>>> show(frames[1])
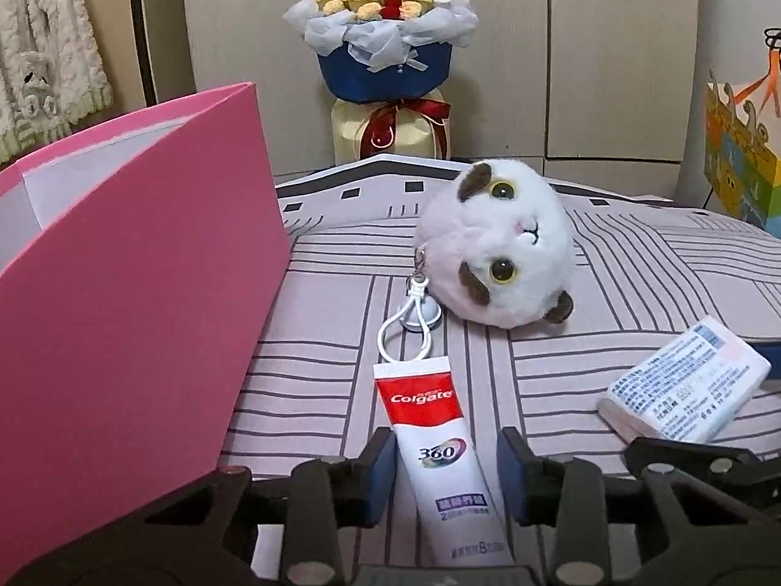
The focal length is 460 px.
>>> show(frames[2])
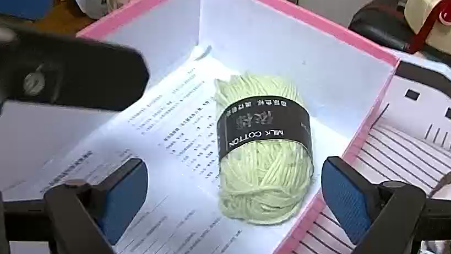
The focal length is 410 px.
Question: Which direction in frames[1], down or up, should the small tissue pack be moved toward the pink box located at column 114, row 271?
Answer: up

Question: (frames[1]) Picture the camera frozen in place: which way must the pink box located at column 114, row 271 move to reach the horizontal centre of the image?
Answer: right

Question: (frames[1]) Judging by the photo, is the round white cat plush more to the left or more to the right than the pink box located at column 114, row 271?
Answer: right

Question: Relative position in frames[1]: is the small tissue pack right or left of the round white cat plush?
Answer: right

